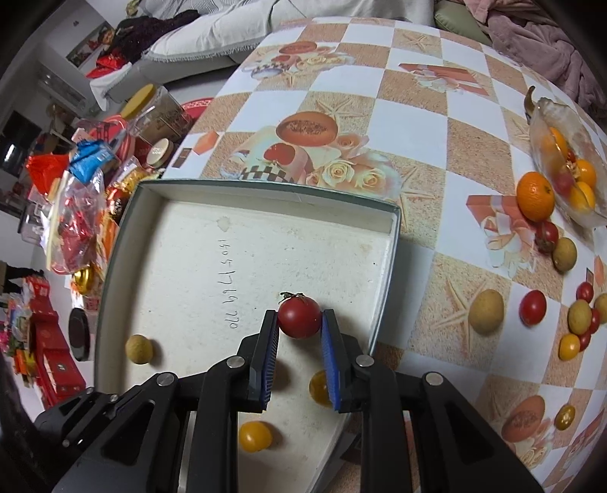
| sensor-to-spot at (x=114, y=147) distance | 50.0 cm |
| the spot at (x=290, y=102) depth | 18.6 cm |
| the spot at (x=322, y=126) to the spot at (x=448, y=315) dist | 16.9 cm |
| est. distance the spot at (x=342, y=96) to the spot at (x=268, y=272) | 17.0 cm |
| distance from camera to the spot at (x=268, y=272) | 14.8 cm |
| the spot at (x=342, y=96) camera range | 17.3 cm |
